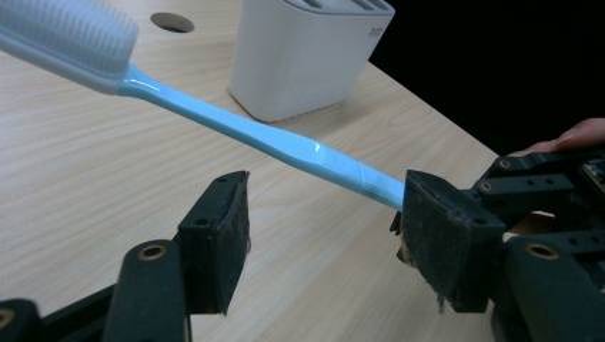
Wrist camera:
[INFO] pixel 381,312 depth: 20.6 cm.
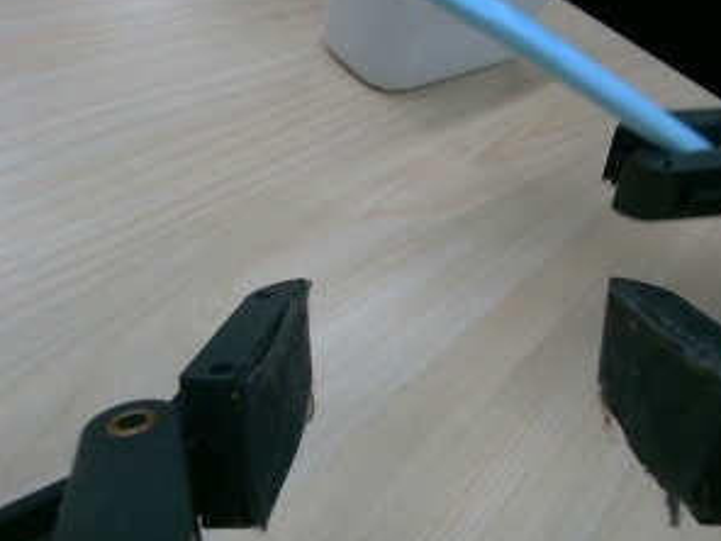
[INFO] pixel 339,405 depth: 18.3 cm.
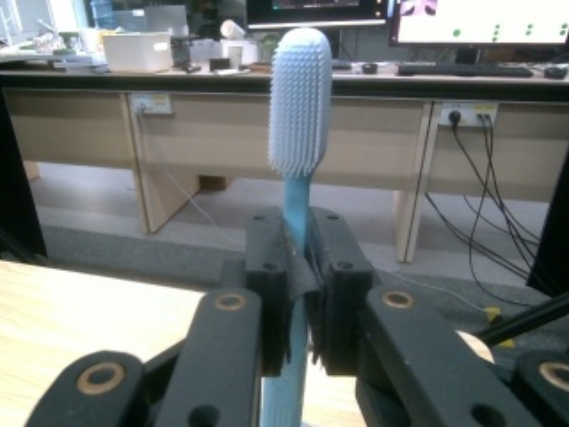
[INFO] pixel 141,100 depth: 153.7 cm.
